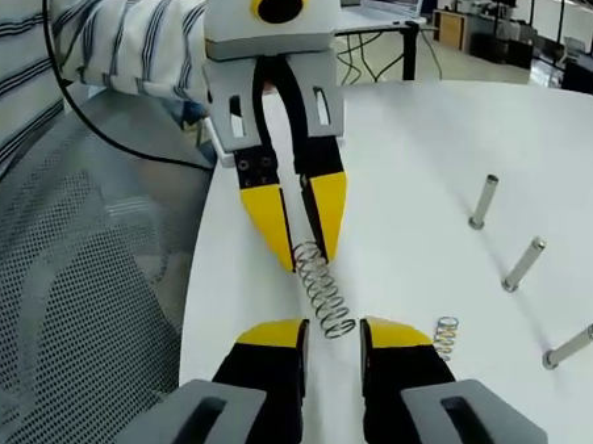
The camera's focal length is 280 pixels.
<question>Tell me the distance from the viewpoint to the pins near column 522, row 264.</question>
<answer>Its depth is about 15.7 cm.</answer>
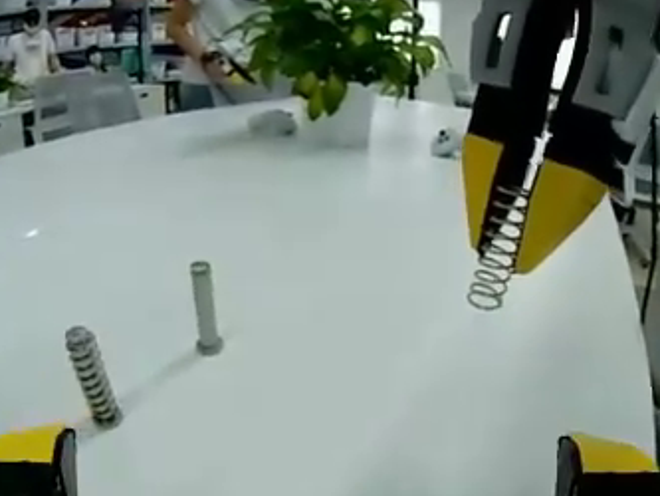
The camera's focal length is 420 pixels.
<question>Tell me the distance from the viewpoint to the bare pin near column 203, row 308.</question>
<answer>Its depth is about 23.4 cm.</answer>
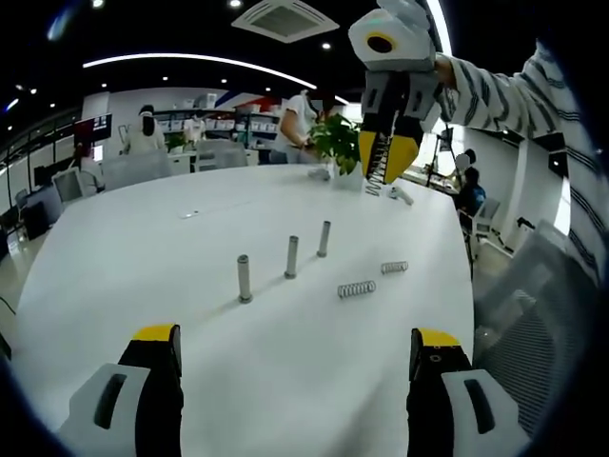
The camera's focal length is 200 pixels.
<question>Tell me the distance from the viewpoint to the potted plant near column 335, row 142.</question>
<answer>Its depth is about 75.4 cm.</answer>
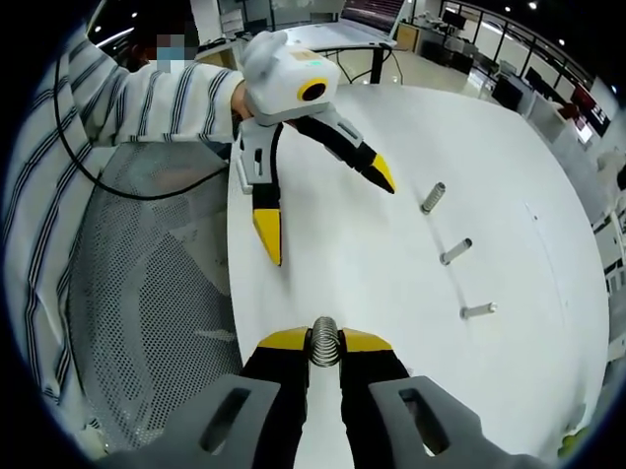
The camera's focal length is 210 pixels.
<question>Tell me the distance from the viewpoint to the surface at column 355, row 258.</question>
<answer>Its depth is about 24.4 cm.</answer>
